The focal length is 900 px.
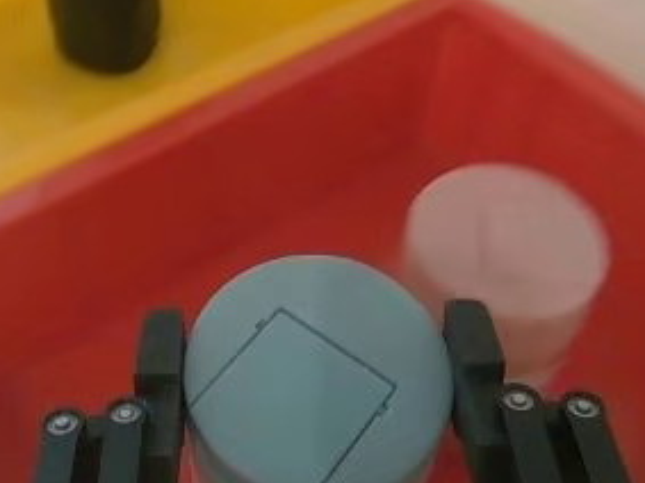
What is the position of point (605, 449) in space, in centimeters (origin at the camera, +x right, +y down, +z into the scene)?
(4.3, 3.2, 14.5)

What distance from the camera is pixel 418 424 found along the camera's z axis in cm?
15.8

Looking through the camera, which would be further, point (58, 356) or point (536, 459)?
point (58, 356)

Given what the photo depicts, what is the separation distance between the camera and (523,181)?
24.5cm

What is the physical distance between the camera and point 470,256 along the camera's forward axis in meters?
0.228

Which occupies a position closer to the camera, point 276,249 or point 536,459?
point 536,459

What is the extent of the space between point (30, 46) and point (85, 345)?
6.13 inches

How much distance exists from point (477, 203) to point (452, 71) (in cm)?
11.0

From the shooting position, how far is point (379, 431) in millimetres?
157

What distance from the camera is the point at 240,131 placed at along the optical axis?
28.2 cm

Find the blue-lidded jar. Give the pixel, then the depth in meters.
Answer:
[311,393], 0.160 meters

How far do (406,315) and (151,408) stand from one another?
0.048m

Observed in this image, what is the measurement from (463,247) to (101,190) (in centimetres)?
10.3

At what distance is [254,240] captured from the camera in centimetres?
32.6

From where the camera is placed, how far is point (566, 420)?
0.150m

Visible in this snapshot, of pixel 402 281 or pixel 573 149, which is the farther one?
pixel 573 149

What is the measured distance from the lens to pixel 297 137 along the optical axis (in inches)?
12.00

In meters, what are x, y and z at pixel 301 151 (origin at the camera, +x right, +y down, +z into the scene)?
(-0.007, -0.032, 0.312)
